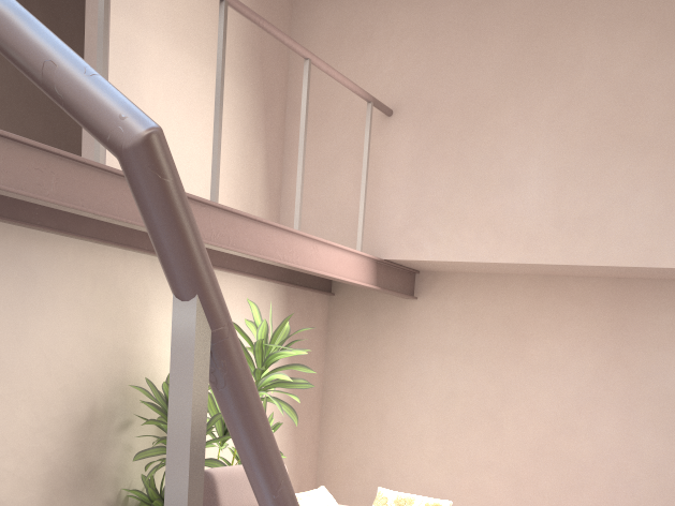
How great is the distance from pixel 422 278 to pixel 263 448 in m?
6.39

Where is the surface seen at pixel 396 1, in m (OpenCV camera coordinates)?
(0.39, -1.58, 7.12)

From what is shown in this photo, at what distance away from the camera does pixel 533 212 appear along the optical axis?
21.4 feet

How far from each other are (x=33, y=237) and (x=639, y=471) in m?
4.22

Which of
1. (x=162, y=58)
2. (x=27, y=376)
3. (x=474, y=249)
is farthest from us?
(x=474, y=249)

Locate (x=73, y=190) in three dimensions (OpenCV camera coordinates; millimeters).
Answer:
(-1051, -232, 4139)

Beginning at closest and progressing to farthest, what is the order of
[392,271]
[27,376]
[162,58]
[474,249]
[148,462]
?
[27,376] → [148,462] → [162,58] → [474,249] → [392,271]

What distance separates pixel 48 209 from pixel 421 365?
330 cm

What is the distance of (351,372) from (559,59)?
265 cm

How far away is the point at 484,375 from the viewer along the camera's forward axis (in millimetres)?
7191

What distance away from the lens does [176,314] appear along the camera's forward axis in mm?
1049

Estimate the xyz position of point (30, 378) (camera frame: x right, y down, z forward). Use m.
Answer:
(-1.51, 0.61, 4.85)

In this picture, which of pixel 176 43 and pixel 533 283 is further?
pixel 533 283

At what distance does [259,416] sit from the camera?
1136 mm

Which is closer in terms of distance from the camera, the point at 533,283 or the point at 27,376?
the point at 27,376

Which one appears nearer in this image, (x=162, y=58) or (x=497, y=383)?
(x=162, y=58)

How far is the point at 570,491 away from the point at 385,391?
162 centimetres

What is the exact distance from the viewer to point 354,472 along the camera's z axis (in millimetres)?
7530

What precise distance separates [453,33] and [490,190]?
103cm

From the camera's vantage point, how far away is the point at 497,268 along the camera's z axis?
6.90m

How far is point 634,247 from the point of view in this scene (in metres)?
6.20

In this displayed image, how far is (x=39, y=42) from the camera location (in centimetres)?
102

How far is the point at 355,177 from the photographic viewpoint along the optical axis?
7.09m
